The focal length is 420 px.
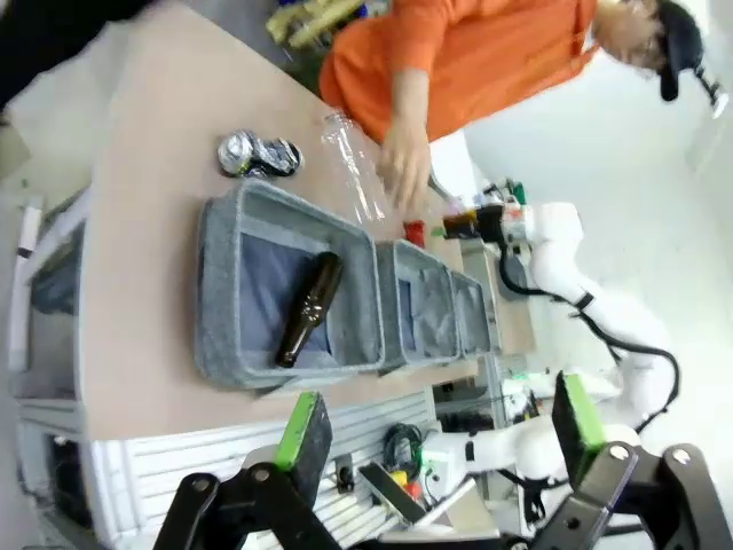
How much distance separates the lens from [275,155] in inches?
22.34

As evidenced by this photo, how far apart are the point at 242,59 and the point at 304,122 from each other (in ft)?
0.567

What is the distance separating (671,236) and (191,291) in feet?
11.936

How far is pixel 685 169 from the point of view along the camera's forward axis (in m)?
2.771

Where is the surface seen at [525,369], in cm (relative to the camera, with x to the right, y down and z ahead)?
(109.8, 61.3, 270.3)

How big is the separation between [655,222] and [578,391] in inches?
145.40

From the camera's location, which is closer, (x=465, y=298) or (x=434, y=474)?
(x=434, y=474)

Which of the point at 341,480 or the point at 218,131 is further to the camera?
the point at 341,480

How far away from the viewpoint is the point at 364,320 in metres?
0.648

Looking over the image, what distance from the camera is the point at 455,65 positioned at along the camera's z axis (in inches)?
30.58

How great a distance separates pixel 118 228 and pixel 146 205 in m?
0.047

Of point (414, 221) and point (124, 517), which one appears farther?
point (414, 221)

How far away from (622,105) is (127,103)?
3.194 metres

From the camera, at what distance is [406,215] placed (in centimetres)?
104.6

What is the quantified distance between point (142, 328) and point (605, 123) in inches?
132.09

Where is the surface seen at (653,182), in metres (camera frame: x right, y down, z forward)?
(2.487, -0.855, 2.937)

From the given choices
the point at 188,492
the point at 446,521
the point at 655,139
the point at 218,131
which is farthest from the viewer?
the point at 655,139

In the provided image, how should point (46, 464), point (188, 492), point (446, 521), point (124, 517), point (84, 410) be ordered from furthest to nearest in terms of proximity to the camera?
point (446, 521) > point (46, 464) > point (124, 517) > point (84, 410) > point (188, 492)

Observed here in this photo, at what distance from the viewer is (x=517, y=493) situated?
6.676 ft

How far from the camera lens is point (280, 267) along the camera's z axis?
0.585m

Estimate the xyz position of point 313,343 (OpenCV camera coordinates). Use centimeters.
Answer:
(-8.0, 9.2, 61.1)

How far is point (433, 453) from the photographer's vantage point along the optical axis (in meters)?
1.082

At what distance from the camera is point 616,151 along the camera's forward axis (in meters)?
2.948
